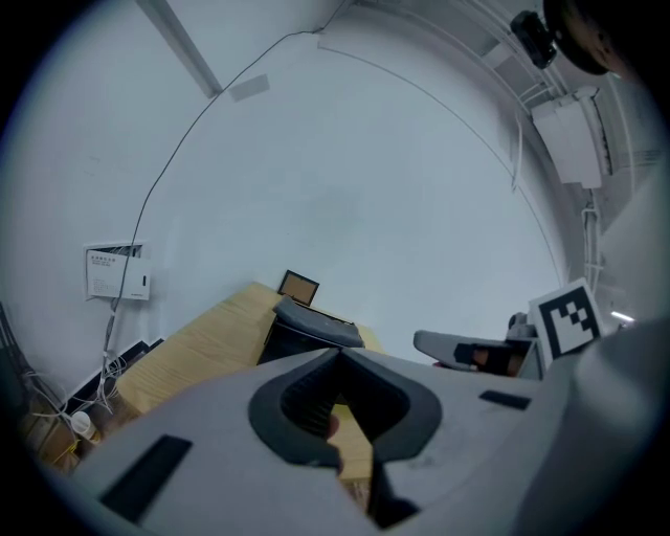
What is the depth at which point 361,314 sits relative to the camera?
719 mm

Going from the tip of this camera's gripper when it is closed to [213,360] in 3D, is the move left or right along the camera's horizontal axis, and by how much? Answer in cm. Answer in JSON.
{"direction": "left", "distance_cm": 23.1}

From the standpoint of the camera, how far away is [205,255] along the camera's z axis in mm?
590

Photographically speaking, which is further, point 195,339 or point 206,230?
point 206,230

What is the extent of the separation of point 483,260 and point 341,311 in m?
0.915

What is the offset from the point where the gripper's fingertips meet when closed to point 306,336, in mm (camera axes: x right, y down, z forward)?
(-78, 107, 238)

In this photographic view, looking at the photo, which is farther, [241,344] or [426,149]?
[426,149]

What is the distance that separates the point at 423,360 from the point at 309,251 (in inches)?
36.55

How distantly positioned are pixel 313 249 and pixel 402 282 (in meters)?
0.440

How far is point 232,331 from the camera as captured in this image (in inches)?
12.50

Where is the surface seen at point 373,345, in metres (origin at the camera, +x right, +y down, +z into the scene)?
(0.145, 0.308, 0.576)

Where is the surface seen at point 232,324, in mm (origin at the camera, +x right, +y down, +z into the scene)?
(-256, 140, 340)

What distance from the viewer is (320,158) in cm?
58.9

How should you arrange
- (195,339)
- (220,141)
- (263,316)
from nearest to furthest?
(195,339) → (263,316) → (220,141)

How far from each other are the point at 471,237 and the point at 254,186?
113.2cm

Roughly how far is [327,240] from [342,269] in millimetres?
142

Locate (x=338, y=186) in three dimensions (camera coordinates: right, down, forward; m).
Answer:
(0.010, -0.339, 0.617)

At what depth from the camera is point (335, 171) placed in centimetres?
60.5

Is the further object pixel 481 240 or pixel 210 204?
pixel 481 240

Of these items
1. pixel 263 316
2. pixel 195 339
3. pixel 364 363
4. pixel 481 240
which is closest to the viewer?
pixel 364 363

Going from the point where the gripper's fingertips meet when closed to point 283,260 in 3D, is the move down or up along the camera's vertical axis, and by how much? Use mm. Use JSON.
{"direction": "up", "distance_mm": 86}

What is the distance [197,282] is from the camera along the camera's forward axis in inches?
23.69

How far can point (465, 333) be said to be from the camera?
33.09 inches

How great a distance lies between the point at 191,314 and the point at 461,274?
4.784 feet

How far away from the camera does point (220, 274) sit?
0.613 meters

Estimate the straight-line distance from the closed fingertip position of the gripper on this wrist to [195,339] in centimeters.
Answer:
32.4

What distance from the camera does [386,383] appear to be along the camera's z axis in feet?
0.202
